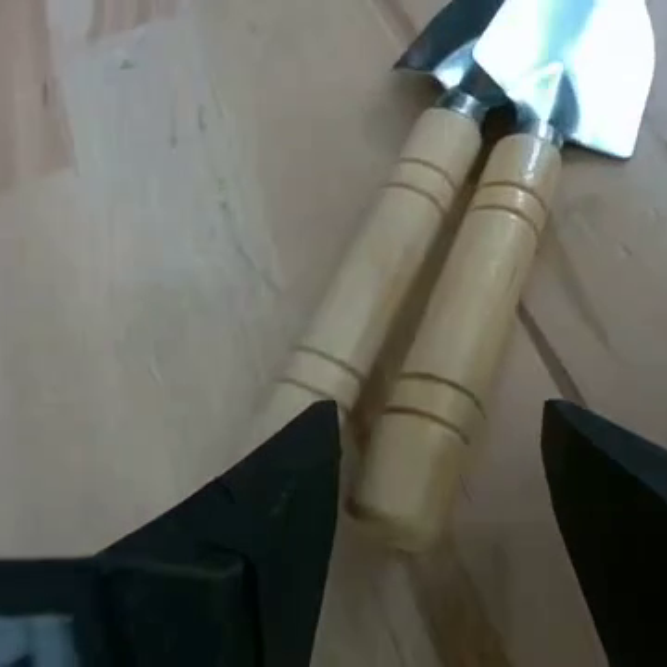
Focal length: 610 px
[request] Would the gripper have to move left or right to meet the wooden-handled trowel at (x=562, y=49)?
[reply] Should be right.
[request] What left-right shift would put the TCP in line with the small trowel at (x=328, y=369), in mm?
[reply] Best guess: 24 millimeters to the left.
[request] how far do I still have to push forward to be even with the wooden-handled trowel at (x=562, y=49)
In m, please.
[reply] About 0.073 meters, forward only.
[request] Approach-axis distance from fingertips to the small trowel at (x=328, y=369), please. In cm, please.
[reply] Something like 1.6 centimeters.
